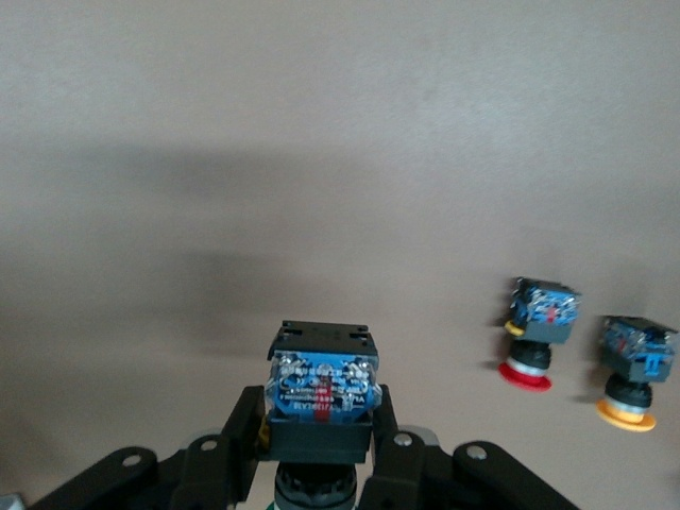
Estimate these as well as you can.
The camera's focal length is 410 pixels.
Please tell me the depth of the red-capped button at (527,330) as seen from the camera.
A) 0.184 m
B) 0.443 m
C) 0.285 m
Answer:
C
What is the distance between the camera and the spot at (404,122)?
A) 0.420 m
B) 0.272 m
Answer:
B
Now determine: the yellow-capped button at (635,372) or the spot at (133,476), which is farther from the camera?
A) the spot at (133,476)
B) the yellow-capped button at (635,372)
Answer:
B
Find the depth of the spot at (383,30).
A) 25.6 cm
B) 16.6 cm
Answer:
A
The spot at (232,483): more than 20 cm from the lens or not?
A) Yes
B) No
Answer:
B
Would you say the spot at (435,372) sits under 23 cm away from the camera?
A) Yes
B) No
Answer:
B
